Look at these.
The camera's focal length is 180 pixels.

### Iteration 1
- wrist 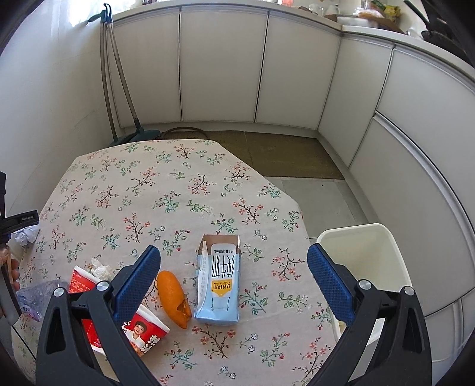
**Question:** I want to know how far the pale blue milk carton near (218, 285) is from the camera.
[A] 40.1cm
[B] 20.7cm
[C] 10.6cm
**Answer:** B


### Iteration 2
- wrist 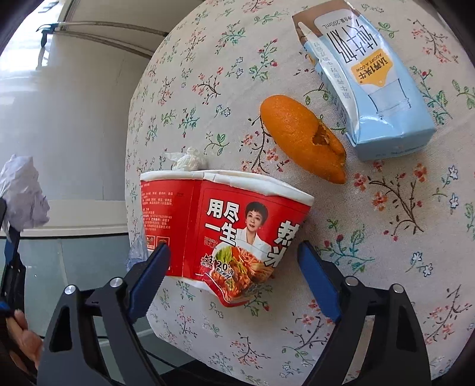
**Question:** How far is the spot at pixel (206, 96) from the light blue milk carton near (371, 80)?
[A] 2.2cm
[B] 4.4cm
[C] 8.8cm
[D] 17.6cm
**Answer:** D

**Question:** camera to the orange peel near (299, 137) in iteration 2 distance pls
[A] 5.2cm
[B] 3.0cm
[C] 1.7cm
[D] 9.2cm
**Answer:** D

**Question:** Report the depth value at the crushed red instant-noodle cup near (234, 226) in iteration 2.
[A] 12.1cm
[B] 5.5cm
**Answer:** A

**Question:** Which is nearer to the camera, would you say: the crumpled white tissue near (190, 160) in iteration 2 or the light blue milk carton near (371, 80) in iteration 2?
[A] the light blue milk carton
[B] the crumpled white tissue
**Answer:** A

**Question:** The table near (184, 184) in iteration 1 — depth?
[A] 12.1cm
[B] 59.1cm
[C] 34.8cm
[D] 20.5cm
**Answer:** C

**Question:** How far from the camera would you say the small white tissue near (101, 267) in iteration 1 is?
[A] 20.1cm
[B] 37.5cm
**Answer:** A

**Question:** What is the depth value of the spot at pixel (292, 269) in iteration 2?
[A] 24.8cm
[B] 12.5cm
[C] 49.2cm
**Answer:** B

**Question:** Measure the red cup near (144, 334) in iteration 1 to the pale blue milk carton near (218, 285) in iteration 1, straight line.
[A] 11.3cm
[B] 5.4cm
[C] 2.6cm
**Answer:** A

